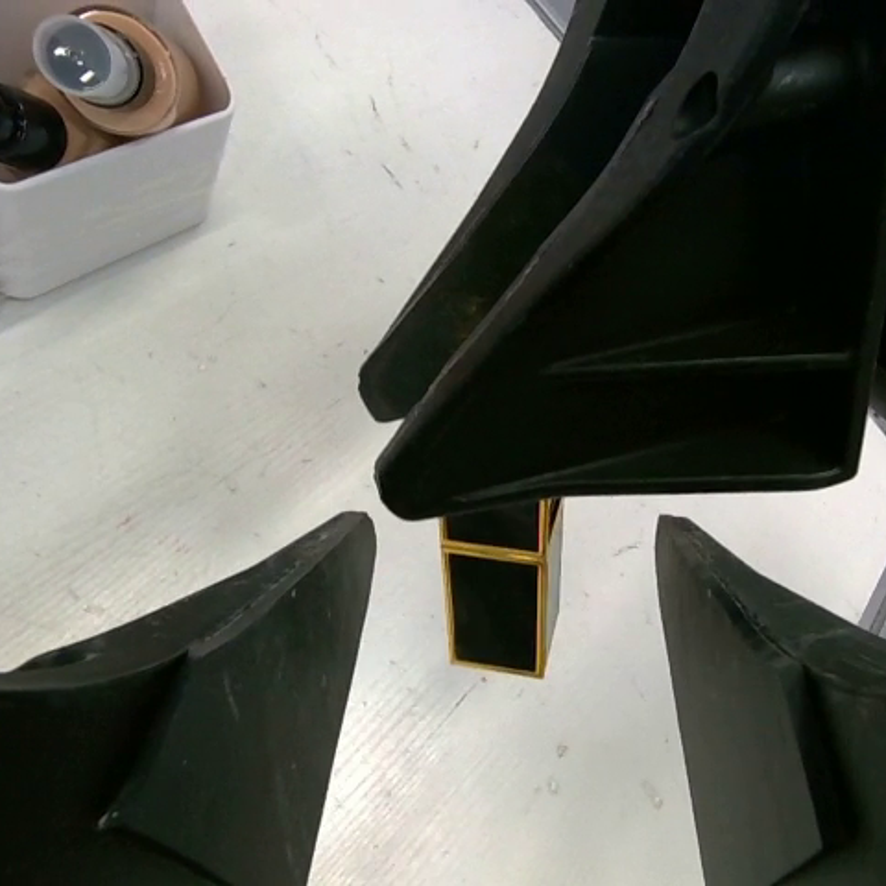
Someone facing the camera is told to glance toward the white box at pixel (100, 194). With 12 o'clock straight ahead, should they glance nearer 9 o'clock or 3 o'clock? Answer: 3 o'clock
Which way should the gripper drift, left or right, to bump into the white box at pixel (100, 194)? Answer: Left
